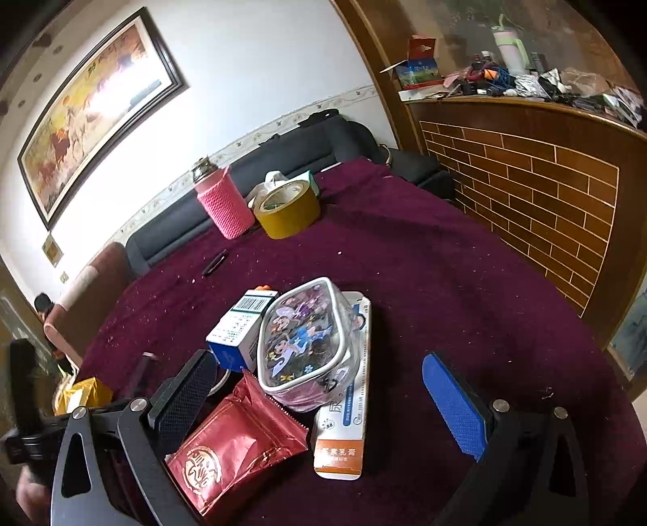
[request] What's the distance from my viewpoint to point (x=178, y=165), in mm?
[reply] around 1373 millimetres
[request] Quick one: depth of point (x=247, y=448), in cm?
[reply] around 13.0 centimetres
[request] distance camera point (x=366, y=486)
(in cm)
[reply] around 10.4 centimetres
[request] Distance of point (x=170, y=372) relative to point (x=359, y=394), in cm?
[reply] around 24.5 centimetres
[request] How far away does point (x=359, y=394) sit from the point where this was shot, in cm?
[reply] around 14.0 centimetres
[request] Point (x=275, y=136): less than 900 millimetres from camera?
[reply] no
